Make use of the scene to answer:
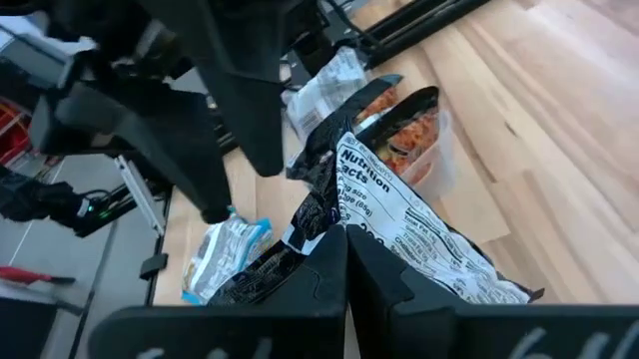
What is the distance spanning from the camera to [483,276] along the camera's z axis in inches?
5.63

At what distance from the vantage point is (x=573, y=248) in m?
0.245

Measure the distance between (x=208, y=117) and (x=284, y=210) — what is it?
0.269m

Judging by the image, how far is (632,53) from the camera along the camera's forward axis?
29.6 centimetres

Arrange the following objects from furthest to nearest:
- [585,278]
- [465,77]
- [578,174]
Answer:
[465,77] → [578,174] → [585,278]

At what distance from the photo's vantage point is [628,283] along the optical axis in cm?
22.0

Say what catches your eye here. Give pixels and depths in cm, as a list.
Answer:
- dark packet [321,204]: 13.3 cm

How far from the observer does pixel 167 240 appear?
20.84 inches

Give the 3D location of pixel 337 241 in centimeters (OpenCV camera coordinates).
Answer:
(0.6, 1.7, 8.9)

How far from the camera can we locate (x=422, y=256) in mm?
138

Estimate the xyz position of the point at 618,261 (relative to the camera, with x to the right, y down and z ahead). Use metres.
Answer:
(0.214, 0.058, 0.228)

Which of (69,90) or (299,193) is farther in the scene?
(299,193)

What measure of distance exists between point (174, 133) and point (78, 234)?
69.7 cm

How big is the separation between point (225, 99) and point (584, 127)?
0.319 meters

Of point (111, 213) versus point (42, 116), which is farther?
point (111, 213)

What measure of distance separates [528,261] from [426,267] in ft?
0.568

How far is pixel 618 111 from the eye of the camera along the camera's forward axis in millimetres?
277

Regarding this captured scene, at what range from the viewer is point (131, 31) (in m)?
0.138
